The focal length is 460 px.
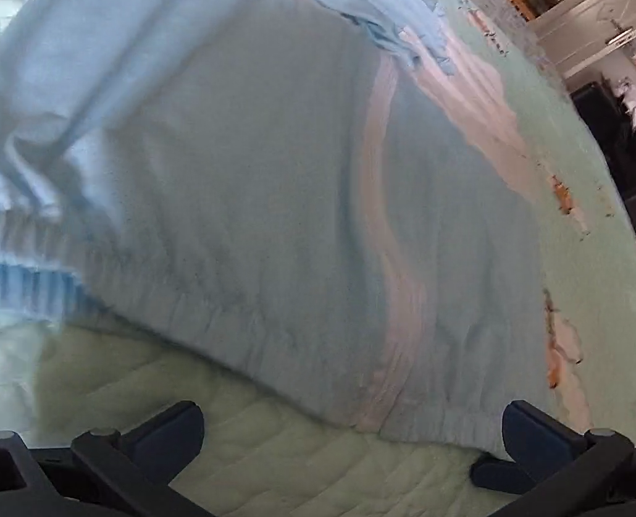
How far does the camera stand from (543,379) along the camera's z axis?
0.974ft

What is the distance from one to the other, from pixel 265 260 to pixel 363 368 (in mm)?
63

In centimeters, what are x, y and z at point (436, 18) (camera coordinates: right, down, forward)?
(13.4, -28.9, 48.6)

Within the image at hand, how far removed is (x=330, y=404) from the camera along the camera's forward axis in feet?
0.589

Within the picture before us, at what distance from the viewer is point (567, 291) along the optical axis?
1.347 ft

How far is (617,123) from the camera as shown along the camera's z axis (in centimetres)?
169.6

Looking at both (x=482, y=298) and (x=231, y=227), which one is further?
(x=482, y=298)

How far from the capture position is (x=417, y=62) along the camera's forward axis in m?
0.392

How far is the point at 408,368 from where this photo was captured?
0.701 ft

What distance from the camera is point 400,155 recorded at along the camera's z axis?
0.291m

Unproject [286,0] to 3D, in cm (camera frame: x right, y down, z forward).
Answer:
(-2.5, -18.5, 29.5)

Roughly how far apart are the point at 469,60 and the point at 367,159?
1.182 feet

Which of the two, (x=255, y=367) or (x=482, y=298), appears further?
(x=482, y=298)

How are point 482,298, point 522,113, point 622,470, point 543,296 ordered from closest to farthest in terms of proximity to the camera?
point 622,470 → point 482,298 → point 543,296 → point 522,113

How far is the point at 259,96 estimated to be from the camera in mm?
228

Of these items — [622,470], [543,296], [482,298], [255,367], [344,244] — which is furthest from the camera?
[543,296]

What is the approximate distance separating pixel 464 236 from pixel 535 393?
11.9cm

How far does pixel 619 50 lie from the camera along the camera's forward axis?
215.7 cm

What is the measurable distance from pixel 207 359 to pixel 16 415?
0.069 metres

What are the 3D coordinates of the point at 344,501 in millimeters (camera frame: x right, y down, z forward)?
(9, 95, 165)

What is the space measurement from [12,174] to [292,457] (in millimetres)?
143

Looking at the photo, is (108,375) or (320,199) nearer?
(108,375)

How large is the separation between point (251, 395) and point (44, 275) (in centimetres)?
8.4
